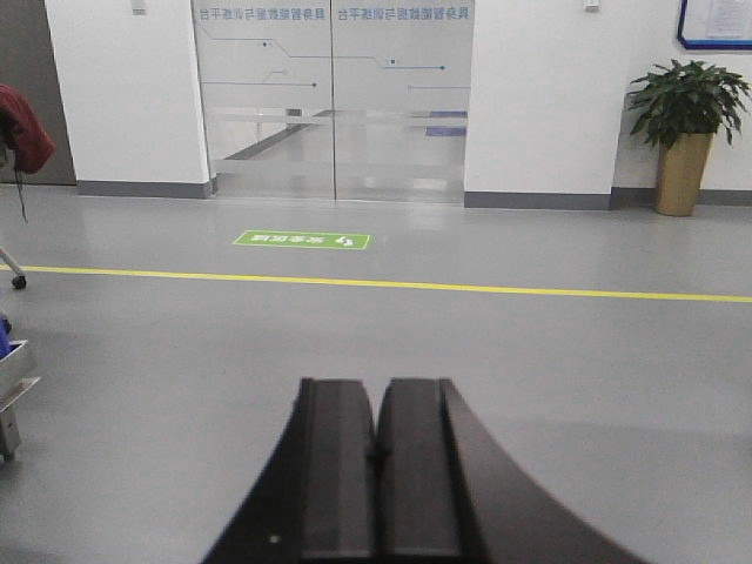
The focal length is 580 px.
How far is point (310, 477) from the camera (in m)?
0.097
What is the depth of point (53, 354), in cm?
204.9
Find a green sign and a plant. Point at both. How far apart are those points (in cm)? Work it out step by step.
Green sign: pixel (303, 239), depth ≈ 326.9 cm
Plant: pixel (684, 99), depth ≈ 341.4 cm
Difference in the image plane ≈ 236.3 cm
Depth difference = 341.4 - 326.9 = 14.5 cm
Total distance = √(difference in the image plane² + depth difference²) = √(236.3² + 14.5²) = 236.7 cm
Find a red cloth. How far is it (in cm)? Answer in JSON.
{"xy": [25, 127], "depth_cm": 218.6}
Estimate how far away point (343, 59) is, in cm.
380.3
